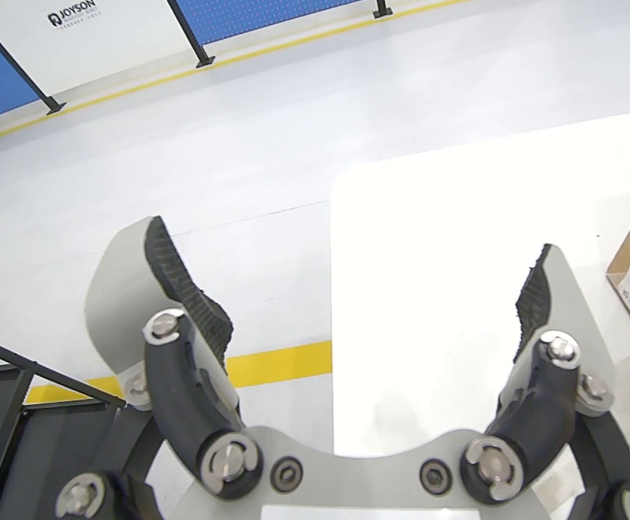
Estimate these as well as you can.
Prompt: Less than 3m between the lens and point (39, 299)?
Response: Yes

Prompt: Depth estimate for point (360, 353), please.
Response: Approx. 0.35m

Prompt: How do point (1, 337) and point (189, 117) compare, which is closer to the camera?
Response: Point (1, 337)

